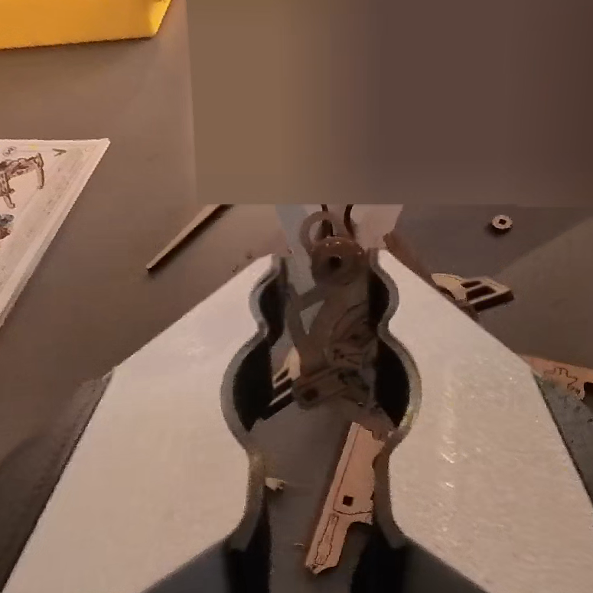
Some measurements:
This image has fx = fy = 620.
<question>Of the point at (407, 307) and the point at (53, 139), which lies nearer to the camera?</question>
<answer>the point at (407, 307)</answer>
<question>I need to know which of the point at (561, 463) and the point at (118, 79) is farther from the camera.</question>
<answer>the point at (118, 79)</answer>
<question>Tell me the distance between the camera and the point at (453, 558).</question>
<answer>approximately 67 millimeters</answer>
<question>Measure how far the point at (453, 558) and the point at (394, 522) are from each other.</question>
<answer>approximately 8 millimeters</answer>
<question>Does the point at (394, 522) lie beyond 100 millimeters of the camera?</question>
<answer>no</answer>
<question>I want to know how far the point at (122, 441) is from the camera.</question>
<answer>approximately 85 millimeters</answer>
